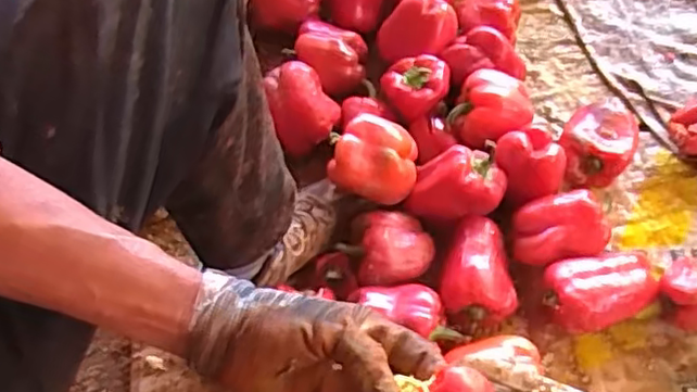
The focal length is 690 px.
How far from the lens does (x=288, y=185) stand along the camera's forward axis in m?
0.743

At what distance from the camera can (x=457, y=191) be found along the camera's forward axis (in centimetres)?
80.7

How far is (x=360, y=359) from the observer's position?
379mm

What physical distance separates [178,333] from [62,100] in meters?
0.172

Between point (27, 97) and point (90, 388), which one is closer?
point (27, 97)

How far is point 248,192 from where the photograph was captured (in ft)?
2.215

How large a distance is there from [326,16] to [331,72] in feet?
0.381

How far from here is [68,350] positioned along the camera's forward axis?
0.430m

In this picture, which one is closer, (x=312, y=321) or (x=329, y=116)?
(x=312, y=321)

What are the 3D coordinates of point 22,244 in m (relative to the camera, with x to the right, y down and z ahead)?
(-0.180, 0.027, 0.390)

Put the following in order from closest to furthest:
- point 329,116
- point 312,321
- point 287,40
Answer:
point 312,321, point 329,116, point 287,40

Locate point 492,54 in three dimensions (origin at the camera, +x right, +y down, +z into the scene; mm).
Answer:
(192, -188, 913)

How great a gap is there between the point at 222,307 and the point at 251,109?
0.272m

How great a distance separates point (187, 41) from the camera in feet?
1.633

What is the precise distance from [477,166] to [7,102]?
0.528m

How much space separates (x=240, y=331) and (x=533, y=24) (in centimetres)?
78.9

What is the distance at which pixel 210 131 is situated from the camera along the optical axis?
1.775ft

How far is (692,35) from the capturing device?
3.273 feet

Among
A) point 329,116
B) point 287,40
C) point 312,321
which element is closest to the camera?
point 312,321

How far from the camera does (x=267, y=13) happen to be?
101.2 centimetres

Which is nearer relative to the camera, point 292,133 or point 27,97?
point 27,97

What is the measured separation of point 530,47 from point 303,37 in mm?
336

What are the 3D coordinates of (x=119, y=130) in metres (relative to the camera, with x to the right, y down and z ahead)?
(-0.151, -0.043, 0.461)
